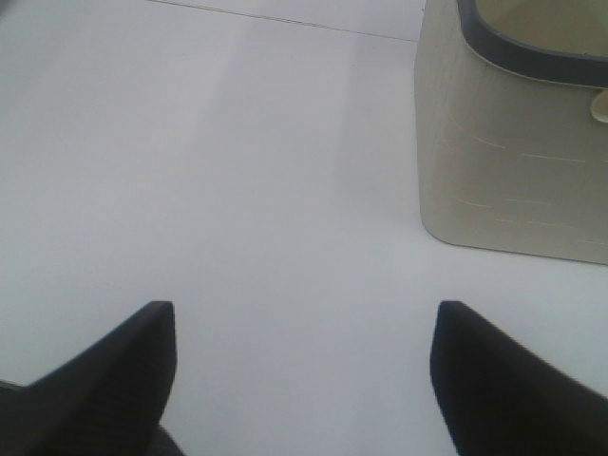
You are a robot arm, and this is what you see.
Where does the beige basket located at 513,181 sit, left or right, with respect to the gripper? Return JSON. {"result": "right"}
What is the projected distance from the fingertips to the beige basket located at 513,181 along the approach direction? [centimeters] Return JSON. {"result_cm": 24.4}
